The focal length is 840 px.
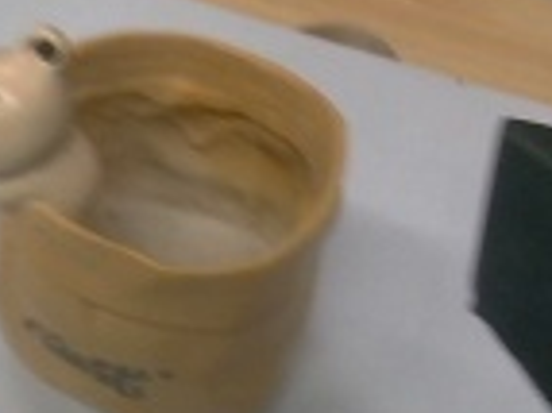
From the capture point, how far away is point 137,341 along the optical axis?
179 mm

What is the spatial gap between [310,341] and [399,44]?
0.534 feet

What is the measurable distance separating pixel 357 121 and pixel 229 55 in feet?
0.343

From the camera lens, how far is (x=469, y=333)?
247 millimetres

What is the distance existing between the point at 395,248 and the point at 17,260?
12.4 cm

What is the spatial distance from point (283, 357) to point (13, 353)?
3.02 inches

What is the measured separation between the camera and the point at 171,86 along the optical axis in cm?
21.1

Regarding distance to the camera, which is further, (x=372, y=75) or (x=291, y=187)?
(x=372, y=75)

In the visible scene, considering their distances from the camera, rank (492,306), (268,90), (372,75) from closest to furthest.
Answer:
1. (492,306)
2. (268,90)
3. (372,75)

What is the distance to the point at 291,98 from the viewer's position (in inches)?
7.93

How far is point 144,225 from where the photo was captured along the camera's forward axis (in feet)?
0.827

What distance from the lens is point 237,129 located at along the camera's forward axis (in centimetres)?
21.9

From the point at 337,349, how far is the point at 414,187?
68 mm

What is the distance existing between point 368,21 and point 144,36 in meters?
0.186

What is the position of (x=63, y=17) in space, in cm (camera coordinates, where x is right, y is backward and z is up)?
(-8.5, -32.5, 7.6)

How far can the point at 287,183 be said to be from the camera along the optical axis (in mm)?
219

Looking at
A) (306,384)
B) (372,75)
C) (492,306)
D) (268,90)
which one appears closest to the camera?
(492,306)

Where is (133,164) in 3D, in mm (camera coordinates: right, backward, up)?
(-41, -235, 12)

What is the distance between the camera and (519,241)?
9.6 cm

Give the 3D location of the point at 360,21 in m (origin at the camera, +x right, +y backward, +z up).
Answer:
(0.035, -0.367, 0.080)

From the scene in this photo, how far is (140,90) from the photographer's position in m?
0.210

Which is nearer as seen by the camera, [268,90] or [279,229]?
[268,90]
